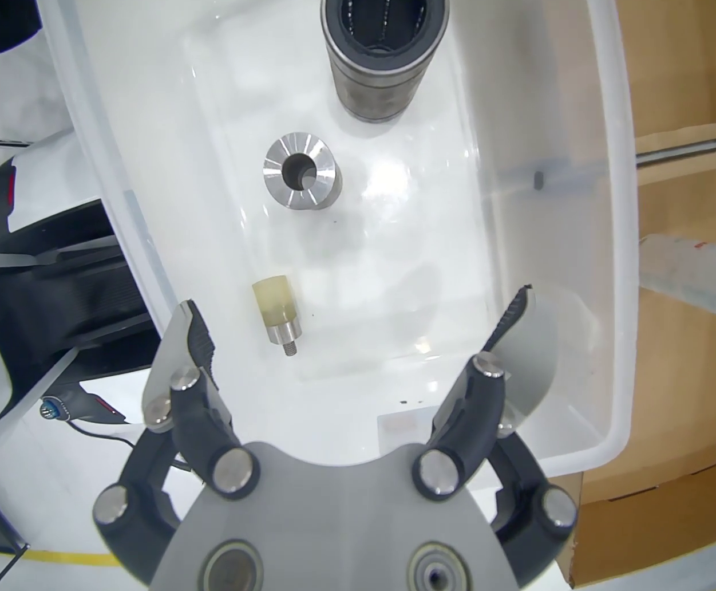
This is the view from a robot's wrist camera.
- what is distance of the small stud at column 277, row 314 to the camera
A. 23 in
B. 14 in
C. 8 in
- C
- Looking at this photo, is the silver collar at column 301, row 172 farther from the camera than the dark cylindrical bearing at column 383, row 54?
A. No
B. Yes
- B
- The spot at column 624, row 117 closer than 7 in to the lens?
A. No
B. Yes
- B
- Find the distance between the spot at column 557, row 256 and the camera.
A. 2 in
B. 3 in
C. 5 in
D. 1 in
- C
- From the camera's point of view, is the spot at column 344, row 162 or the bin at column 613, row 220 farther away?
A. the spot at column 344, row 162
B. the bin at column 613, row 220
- A
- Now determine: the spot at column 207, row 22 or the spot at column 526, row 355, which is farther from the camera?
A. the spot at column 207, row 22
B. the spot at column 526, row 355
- A
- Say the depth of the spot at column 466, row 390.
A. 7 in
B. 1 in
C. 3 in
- C
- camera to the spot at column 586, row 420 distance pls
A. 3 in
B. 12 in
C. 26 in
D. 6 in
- D
